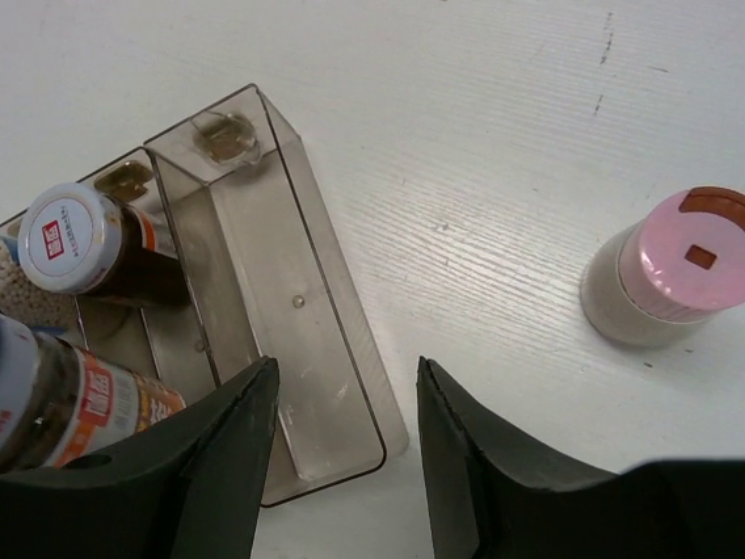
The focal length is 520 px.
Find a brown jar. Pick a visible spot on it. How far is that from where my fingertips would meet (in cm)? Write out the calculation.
Where the fingertips would meet: at (347, 370), depth ≈ 14.9 cm
Brown jar: at (89, 246), depth ≈ 27.1 cm
Forward = object depth - fingertip depth = 27.1 - 14.9 = 12.2 cm
Right of the fingertips ≈ -14.2 cm
Down from the fingertips ≈ -5.2 cm
Total distance = sqrt(forward^2 + right^2 + down^2) = sqrt(12.2^2 + (-14.2)^2 + (-5.2)^2) = 19.4 cm
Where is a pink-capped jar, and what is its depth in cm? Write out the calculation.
Location: (702, 253)
Opposite edges: (648, 215), (709, 318)
Size in the image = sqrt((709 - 648)^2 + (318 - 215)^2) = 120 px
Physical size ≈ 4.4 cm
Depth = focal length * physical size / size in the image = 520 * 4.4 / 120 = 19.1 cm
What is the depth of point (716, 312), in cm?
18.9
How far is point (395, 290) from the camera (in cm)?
32.5
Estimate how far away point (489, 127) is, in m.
0.321
